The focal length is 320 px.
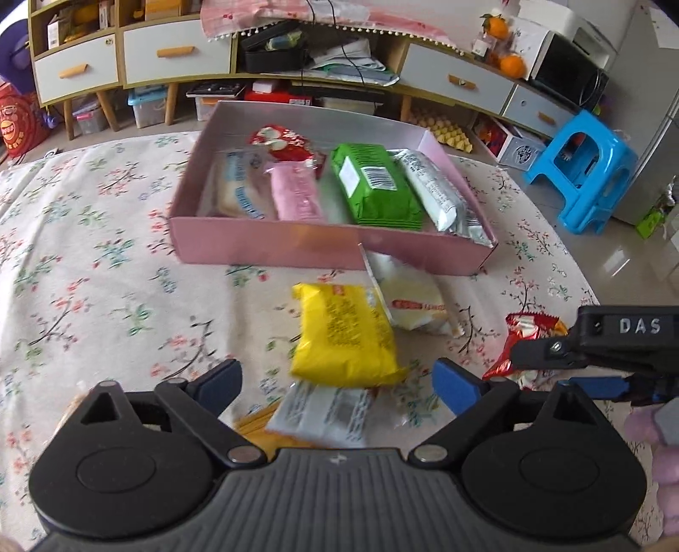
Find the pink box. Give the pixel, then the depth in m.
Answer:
(271, 251), 0.212 m

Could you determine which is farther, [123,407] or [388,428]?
[388,428]

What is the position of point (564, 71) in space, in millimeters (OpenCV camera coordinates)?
(906, -865, 777)

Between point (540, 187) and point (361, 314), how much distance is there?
4.626 ft

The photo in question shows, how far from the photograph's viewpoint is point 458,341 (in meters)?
0.22

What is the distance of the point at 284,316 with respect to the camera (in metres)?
0.21

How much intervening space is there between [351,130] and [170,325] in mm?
283

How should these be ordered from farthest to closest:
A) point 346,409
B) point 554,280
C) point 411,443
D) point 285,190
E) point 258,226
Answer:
point 554,280, point 285,190, point 258,226, point 411,443, point 346,409

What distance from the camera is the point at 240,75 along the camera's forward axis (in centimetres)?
79.1

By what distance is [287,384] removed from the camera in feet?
0.59

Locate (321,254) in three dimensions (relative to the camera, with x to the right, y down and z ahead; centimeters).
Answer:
(-1.1, -2.4, 22.1)

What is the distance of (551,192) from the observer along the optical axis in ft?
3.81

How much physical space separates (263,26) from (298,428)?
1.00 meters

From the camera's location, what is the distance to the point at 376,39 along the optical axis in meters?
0.85

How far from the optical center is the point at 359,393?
0.16 m

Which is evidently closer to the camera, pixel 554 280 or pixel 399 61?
pixel 554 280

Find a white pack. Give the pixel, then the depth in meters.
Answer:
[326,414], 0.145 meters

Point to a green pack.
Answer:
(376, 187)

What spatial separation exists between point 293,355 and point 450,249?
141 millimetres

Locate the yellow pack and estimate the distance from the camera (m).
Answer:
(346, 335), 0.166 m

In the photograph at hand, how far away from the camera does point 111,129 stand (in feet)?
2.75
